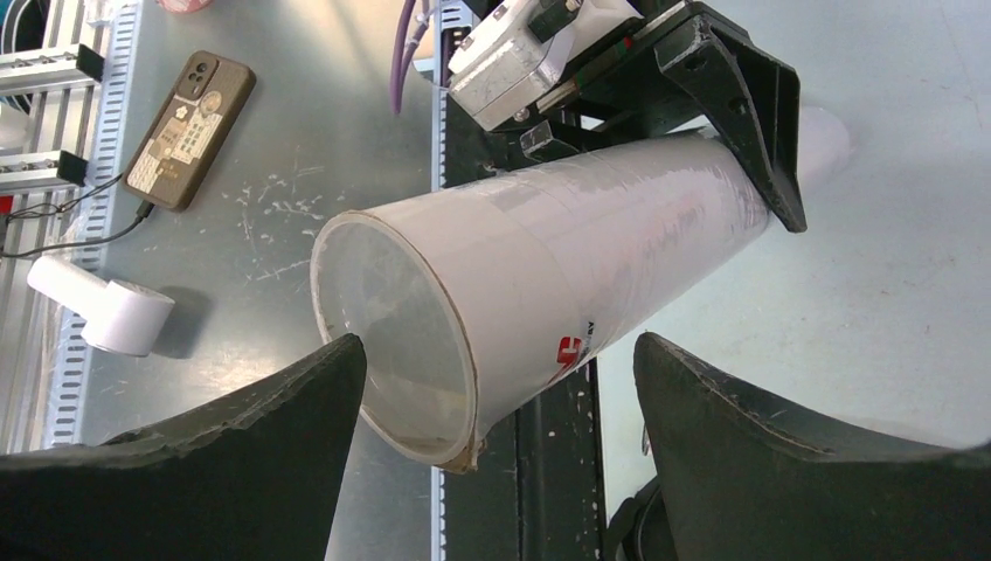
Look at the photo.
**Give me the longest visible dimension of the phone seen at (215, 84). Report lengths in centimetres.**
~16.2cm

